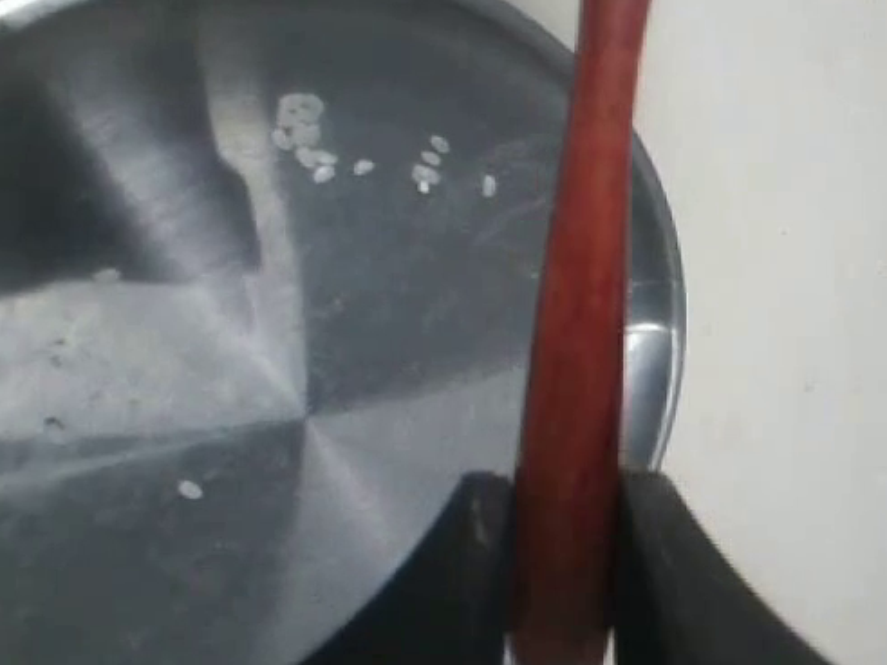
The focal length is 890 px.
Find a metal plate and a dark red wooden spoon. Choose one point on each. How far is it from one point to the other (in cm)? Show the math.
Metal plate: at (259, 362), depth ≈ 19.5 cm
Dark red wooden spoon: at (568, 461), depth ≈ 10.5 cm
Gap in the image plane ≈ 6.8 cm
Depth gap = 19.5 − 10.5 = 9.0 cm
Total distance = √(gap in the image plane² + depth gap²) = √(6.8² + 9.0²) = 11.3 cm
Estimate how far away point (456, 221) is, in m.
0.211
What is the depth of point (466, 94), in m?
0.196
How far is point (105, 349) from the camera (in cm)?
17.6
